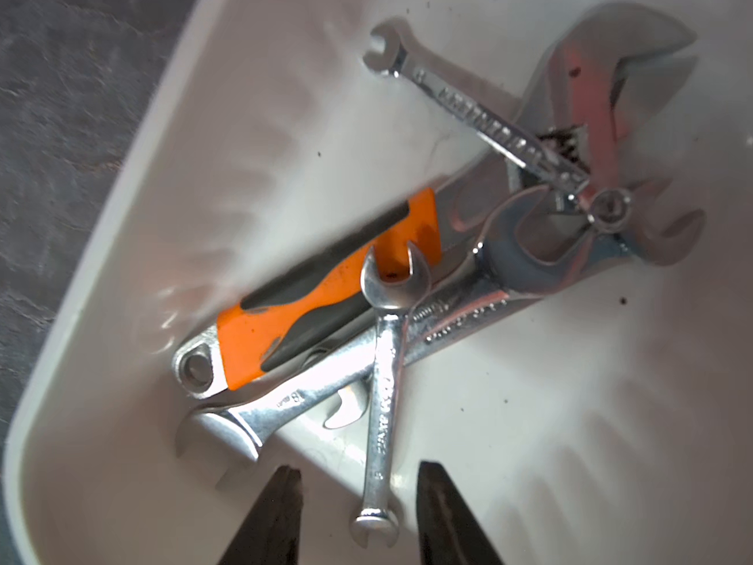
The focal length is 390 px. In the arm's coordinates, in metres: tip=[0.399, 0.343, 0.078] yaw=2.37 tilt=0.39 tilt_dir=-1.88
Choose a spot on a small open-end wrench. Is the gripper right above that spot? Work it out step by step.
Small open-end wrench: pixel (385, 384)
Where the gripper would land: (380, 396)
Error right in the image ≈ 0.001 m
Error up in the image ≈ 0.006 m
Image right, in the arm's axes = (cos(yaw), sin(yaw)) = (cos(2.37), sin(2.37)) = (-0.717, 0.697)
Image up, in the arm's axes = (-sin(yaw), cos(yaw)) = (-0.697, -0.717)
Move = error right * image right + error up * image up = 0.001 * (-0.717, 0.697) + 0.006 * (-0.697, -0.717) = (-0.005, -0.004) m
Goal = tip + move = (0.399, 0.343) + (-0.005, -0.004) = (0.394, 0.339) m
Distance to move = sqrt((-0.005)^2 + (-0.004)^2) = 0.006 m
Lined up (within 0.02 m)? 0.006 < 0.02, so yes
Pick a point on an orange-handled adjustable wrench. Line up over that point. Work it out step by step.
Orange-handled adjustable wrench: pixel (304, 312)
Where the gripper would land: (380, 396)
Error right in the image ≈ -0.028 m
Error up in the image ≈ 0.030 m
Image right, in the arm's axes = (cos(yaw), sin(yaw)) = (cos(2.37), sin(2.37)) = (-0.717, 0.697)
Image up, in the arm's axes = (-sin(yaw), cos(yaw)) = (-0.697, -0.717)
Move = error right * image right + error up * image up = -0.028 * (-0.717, 0.697) + 0.030 * (-0.697, -0.717) = (-0.001, -0.041) m
Goal = tip + move = (0.399, 0.343) + (-0.001, -0.041) = (0.398, 0.302) m
Distance to move = sqrt((-0.001)^2 + (-0.041)^2) = 0.041 m
Lined up to begin with (within 0.02 m)? 0.041 >= 0.02, so no
